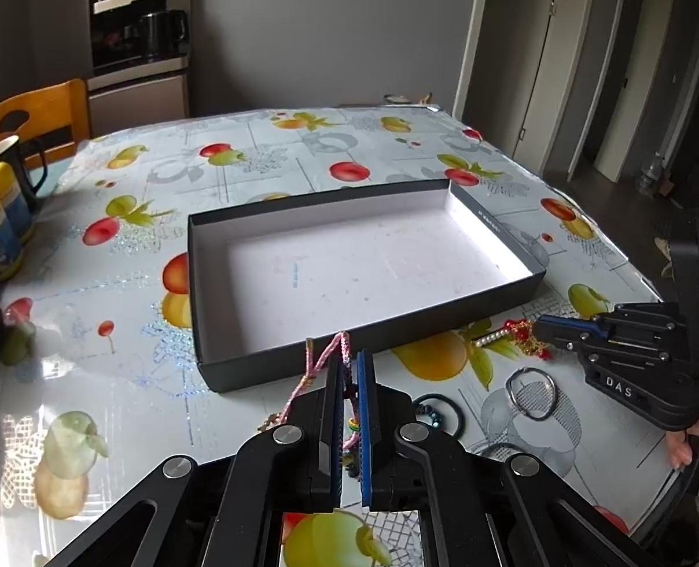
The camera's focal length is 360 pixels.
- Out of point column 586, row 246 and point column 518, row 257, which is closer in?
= point column 518, row 257
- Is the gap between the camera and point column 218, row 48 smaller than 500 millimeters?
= No
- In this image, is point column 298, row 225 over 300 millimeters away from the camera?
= Yes
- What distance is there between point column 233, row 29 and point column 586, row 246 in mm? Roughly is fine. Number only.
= 1390
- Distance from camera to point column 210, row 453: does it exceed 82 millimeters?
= Yes
